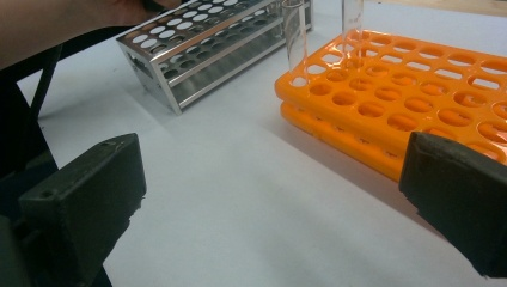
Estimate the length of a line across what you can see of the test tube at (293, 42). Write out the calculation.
Actual size: about 1.4 cm
Edges: (286, 43), (305, 42)
Size in the image = sqrt((305 - 286)^2 + (43 - 42)^2) = 19 px
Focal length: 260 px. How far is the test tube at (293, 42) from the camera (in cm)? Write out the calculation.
Distance = focal length * actual size / size in the image = 260 * 1.4 / 19 = 19.2 cm
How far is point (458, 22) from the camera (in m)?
0.331
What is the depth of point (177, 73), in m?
0.282
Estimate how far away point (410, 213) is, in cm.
17.7
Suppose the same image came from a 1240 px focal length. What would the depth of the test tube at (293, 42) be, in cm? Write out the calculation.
Distance = focal length * actual size / size in the image = 1240 * 1.4 / 19 = 91.4 cm
